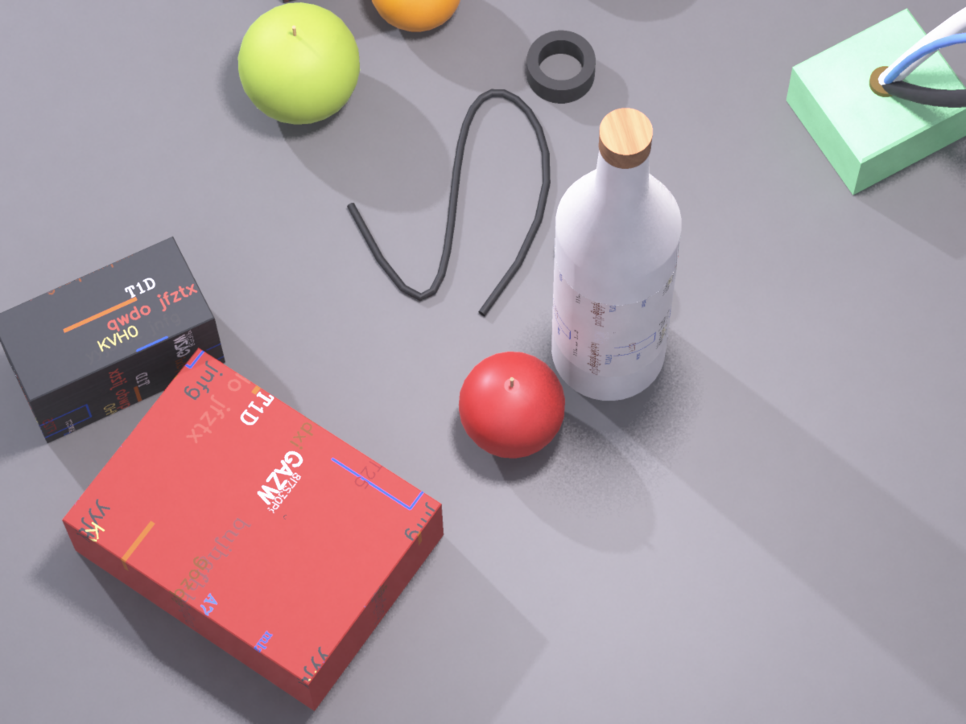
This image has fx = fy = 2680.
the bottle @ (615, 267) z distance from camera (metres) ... 1.6
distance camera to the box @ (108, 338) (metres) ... 1.7
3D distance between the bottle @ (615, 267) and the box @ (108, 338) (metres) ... 0.3
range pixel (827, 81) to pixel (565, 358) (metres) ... 0.3
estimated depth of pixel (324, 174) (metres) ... 1.8
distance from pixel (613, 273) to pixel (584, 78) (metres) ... 0.3
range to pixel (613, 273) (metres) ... 1.6
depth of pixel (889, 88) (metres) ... 1.8
